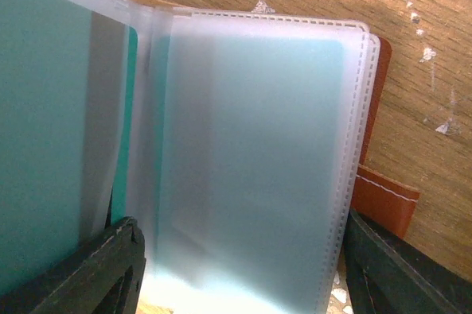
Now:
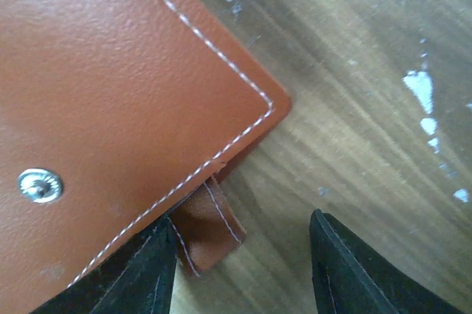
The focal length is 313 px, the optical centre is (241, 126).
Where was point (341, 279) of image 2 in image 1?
on the gripper
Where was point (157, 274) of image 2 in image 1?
on the gripper
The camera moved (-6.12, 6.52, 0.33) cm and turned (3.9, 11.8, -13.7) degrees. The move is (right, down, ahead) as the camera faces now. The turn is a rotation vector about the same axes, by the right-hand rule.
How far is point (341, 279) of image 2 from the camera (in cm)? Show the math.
In image 1: it moves with the camera, so can't triangulate
Depth by eye ~ 6.8 cm
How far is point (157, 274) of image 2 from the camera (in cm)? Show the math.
In image 1: it moves with the camera, so can't triangulate
Depth by eye ~ 7.8 cm
